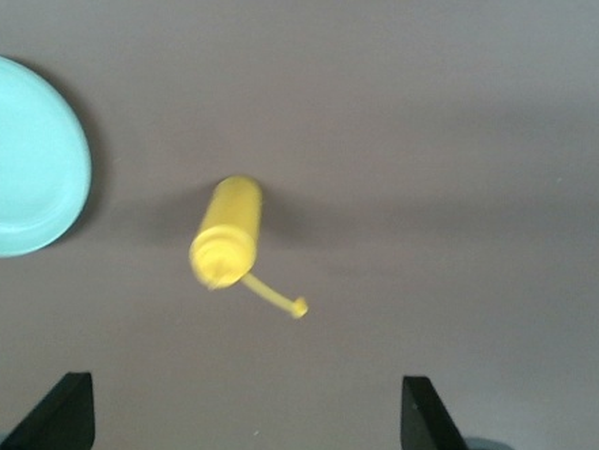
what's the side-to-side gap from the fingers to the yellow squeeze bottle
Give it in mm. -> Left by 32 mm.
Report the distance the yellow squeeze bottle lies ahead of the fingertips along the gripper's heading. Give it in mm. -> Roughly 219 mm.
